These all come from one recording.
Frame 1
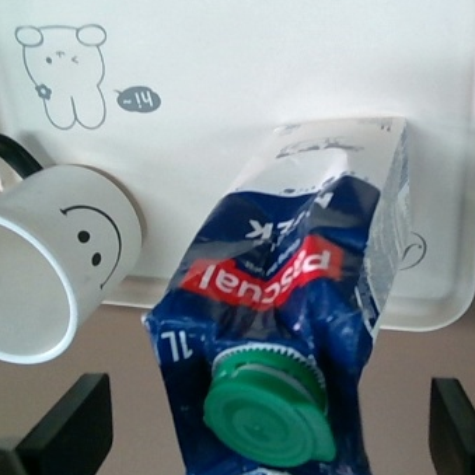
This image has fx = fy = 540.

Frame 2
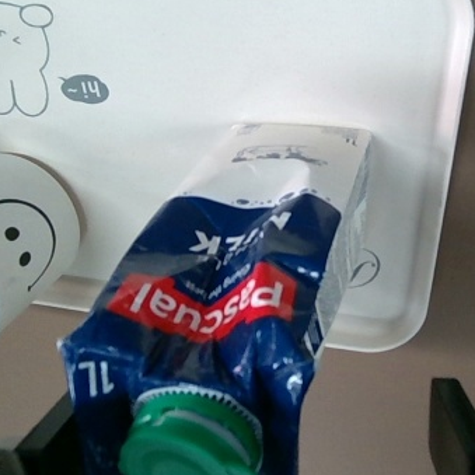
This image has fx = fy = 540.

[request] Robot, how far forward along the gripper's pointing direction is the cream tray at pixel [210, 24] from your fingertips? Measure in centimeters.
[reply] 12.8 cm
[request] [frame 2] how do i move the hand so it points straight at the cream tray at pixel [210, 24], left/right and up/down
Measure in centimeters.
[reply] left by 3.9 cm, up by 13.2 cm
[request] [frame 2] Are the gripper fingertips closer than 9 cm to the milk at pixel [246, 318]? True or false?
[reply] true
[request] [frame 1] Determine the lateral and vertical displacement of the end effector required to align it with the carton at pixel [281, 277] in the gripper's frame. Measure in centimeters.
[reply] right by 0.2 cm, up by 3.7 cm
